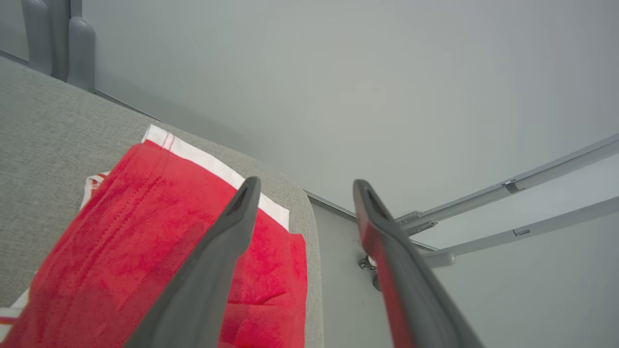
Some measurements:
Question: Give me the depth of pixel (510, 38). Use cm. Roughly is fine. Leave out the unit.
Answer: 41

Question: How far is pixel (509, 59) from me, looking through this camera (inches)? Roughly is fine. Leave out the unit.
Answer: 17

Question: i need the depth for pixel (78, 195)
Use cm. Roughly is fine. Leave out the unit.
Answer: 18

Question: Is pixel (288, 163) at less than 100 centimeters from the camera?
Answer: Yes

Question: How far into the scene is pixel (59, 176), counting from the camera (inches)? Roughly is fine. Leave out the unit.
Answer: 7

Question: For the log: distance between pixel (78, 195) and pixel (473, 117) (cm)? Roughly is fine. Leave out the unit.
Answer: 70

